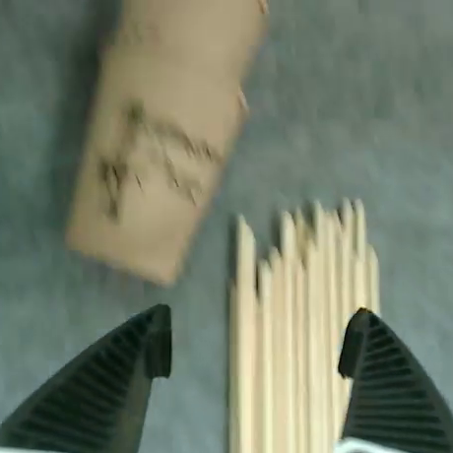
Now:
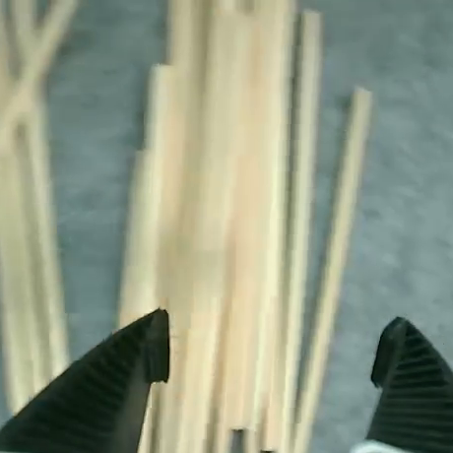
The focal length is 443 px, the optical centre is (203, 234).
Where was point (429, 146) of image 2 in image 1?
out of view
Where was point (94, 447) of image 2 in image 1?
on the gripper
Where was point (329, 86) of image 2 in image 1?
out of view
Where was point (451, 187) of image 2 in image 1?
out of view
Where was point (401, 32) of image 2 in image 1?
out of view
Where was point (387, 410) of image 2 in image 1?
on the gripper
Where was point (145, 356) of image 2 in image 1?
on the gripper
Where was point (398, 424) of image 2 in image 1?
on the gripper
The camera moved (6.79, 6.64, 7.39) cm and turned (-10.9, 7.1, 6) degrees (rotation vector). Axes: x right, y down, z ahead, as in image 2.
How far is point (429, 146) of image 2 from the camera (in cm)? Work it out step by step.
Same point in image 1: out of view, so can't triangulate
Depth by eye ≈ 19.9 cm
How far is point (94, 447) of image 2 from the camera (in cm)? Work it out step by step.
Same point in image 1: it moves with the camera, so can't triangulate
Depth by eye ≈ 8.1 cm
